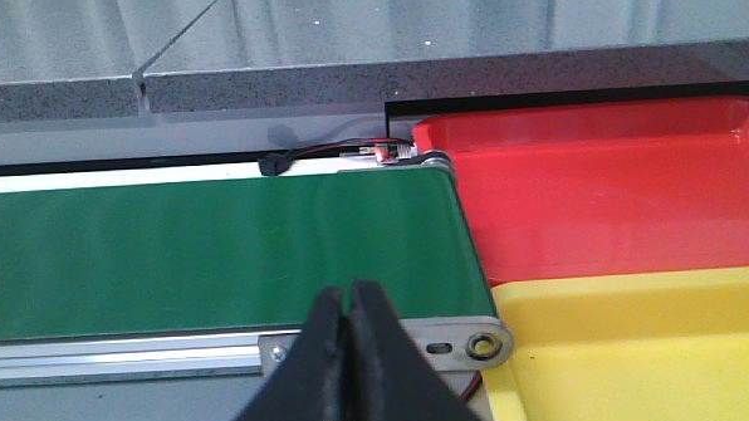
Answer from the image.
[request] Please find the distance between the yellow tray at pixel x=621, y=382 and the gripper's fingertips.
[A] 52 centimeters
[B] 26 centimeters
[C] 36 centimeters
[reply] [B]
[request] The red tray at pixel x=636, y=185 sits on which side of the fingers, left or right?
[A] right
[B] left
[reply] [A]
[request] How far is the red tray at pixel x=636, y=185 in front of your fingers, counting only the direction they point?
[A] 36 centimeters
[B] 21 centimeters
[C] 61 centimeters
[D] 13 centimeters
[reply] [A]
